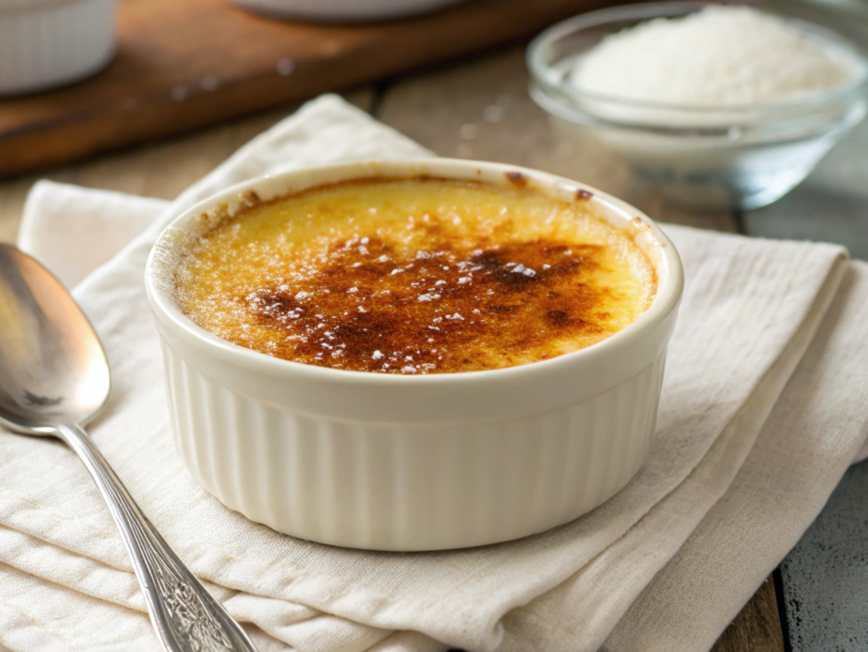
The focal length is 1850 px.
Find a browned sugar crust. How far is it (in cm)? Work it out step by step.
Location: (421, 282)
Edge pixels: (179, 286), (651, 279)
Size in the image = √((651 - 179)² + (286 - 279)²) = 472 px
Physical size ≈ 9.3 cm
Depth = focal length × physical size / size in the image = 1850 × 9.3 / 472 = 36.5 cm
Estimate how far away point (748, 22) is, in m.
0.500
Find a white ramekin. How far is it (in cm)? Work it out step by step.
Location: (415, 420)
Edge pixels: (173, 413), (653, 405)
Size in the image = √((653 - 173)² + (413 - 405)²) = 480 px
Physical size ≈ 8.7 cm
Depth = focal length × physical size / size in the image = 1850 × 8.7 / 480 = 33.5 cm
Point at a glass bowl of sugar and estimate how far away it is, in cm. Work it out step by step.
Location: (702, 95)
Edge pixels: (530, 71), (860, 118)
Size in the image = √((860 - 530)² + (118 - 71)²) = 333 px
Physical size ≈ 8.7 cm
Depth = focal length × physical size / size in the image = 1850 × 8.7 / 333 = 48.3 cm
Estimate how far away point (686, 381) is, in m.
0.382
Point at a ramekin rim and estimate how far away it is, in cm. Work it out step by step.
Location: (440, 380)
Edge pixels: (148, 288), (681, 280)
Size in the image = √((681 - 148)² + (288 - 280)²) = 533 px
Physical size ≈ 9.7 cm
Depth = focal length × physical size / size in the image = 1850 × 9.7 / 533 = 33.7 cm
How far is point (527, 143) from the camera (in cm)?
53.6
